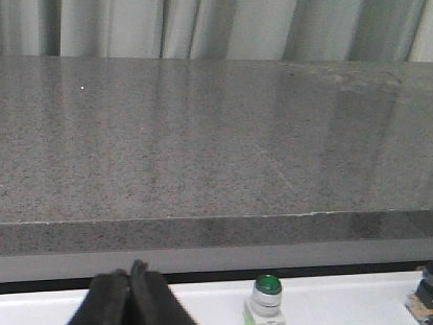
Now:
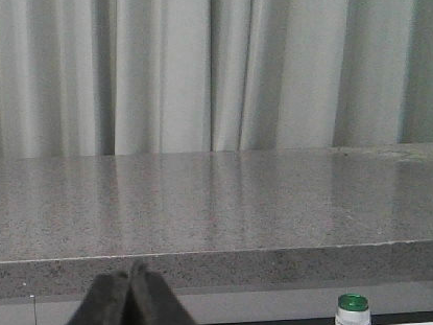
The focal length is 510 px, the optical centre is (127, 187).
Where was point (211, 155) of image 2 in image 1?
[159, 64]
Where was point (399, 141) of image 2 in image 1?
[345, 57]
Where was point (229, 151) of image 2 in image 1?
[178, 59]
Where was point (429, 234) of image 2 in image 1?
[348, 204]
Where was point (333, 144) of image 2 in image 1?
[283, 56]
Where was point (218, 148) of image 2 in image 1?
[168, 55]
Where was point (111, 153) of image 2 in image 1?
[56, 52]
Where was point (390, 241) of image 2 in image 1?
[312, 212]
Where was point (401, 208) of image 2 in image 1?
[329, 163]
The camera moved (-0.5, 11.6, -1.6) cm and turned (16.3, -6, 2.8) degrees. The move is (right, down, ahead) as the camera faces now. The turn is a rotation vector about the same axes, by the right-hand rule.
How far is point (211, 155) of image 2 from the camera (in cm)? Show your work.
Same point in image 1: (159, 64)
Lens distortion: small
With the camera's turn undone = (159, 64) rotated by (-16.3, 6, -2.8) degrees = (209, 208)
Shift in y = 208 - 155 = 53 px
Pixels from centre = 208 - 187 = 21 px
Depth = (focal length × move down - pixels from centre × move ahead) / shift = (510 × 11.6 - 21 × (-1.6)) / 53 = (5916 - (-33.6)) / 53 = 5949.6 / 53 = 112.3 cm
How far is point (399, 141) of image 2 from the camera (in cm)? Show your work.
Same point in image 1: (345, 57)
Lens distortion: small
With the camera's turn undone = (345, 57) rotated by (-16.3, 6, -2.8) degrees = (399, 190)
Shift in y = 190 - 141 = 49 px
Pixels from centre = 190 - 187 = 3 px
Depth = (focal length × move down - pixels from centre × move ahead) / shift = (510 × 11.6 - 3 × (-1.6)) / 49 = (5916 - (-4.8)) / 49 = 5920.8 / 49 = 120.8 cm
